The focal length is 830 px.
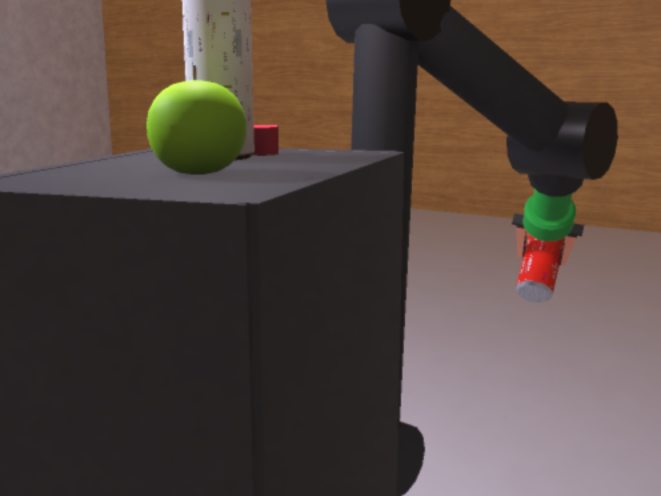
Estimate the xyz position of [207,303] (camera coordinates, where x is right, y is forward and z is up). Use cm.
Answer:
(-7.0, 46.5, -3.1)

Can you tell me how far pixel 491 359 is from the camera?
190.9 cm

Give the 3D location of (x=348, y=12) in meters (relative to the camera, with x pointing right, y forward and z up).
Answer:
(0.019, 0.912, 0.252)

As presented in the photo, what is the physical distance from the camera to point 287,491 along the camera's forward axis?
514 millimetres

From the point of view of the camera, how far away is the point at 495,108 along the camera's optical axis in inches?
38.87

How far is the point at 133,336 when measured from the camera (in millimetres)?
488

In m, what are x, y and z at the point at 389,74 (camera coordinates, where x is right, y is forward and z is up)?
(0.063, 0.907, 0.185)

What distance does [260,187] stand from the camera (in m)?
0.510

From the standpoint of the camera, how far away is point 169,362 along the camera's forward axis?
482mm

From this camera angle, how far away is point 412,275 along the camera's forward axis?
2.688 metres

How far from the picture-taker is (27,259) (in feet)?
1.657

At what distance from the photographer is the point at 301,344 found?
52.0cm
